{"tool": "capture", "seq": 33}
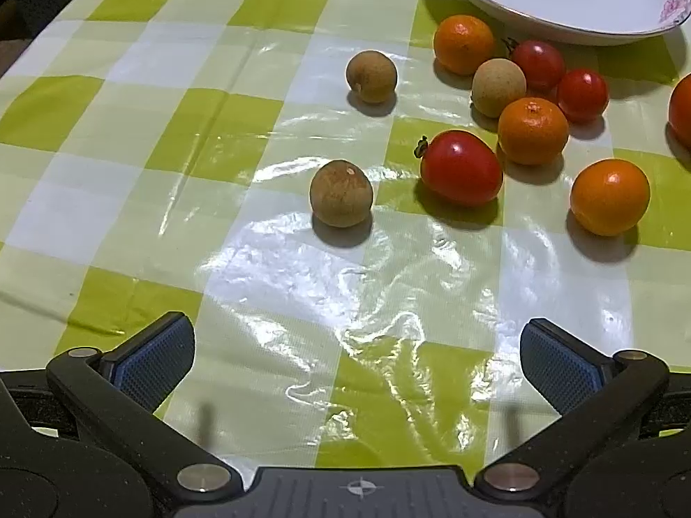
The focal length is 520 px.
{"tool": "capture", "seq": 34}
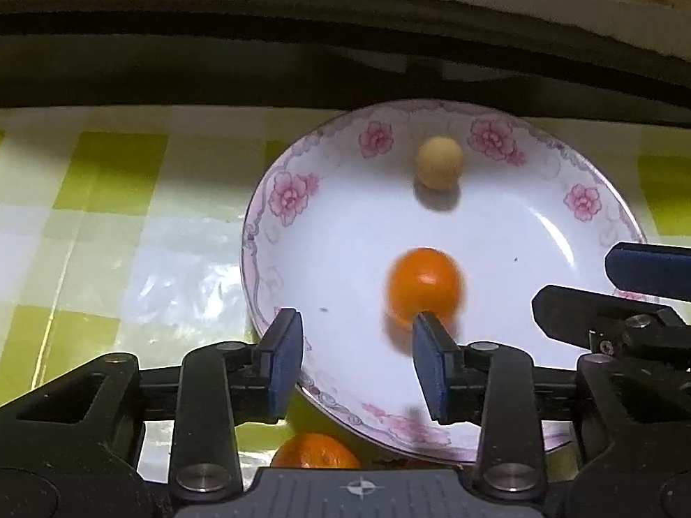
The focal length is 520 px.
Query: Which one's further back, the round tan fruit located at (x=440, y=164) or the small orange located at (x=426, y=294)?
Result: round tan fruit
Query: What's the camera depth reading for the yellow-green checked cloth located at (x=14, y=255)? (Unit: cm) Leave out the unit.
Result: 22.0
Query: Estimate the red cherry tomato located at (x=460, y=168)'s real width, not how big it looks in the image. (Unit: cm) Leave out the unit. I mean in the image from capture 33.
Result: 3.4
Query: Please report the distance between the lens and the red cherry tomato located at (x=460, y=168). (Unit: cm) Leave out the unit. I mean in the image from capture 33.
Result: 21.1
